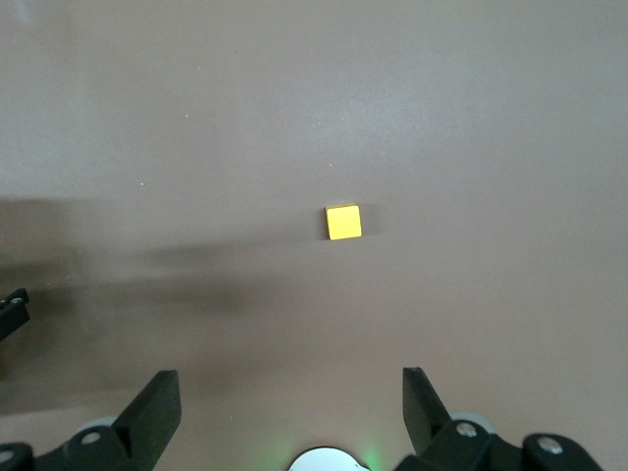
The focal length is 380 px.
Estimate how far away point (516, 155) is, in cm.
62.6
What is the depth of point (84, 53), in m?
0.592
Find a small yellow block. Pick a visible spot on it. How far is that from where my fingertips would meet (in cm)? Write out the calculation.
Where the fingertips would meet: at (291, 375), depth ~ 16.4 cm
Small yellow block: at (343, 223), depth ~ 61.3 cm
Forward = object depth - fingertip depth = 61.3 - 16.4 = 44.9 cm
Right of the fingertips ~ 5.5 cm
Down from the fingertips ~ -8.2 cm
Straight-line distance = sqrt(forward**2 + right**2 + down**2) = sqrt(44.9**2 + 5.5**2 + (-8.2)**2) = 46.0 cm
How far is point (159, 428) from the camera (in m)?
0.130
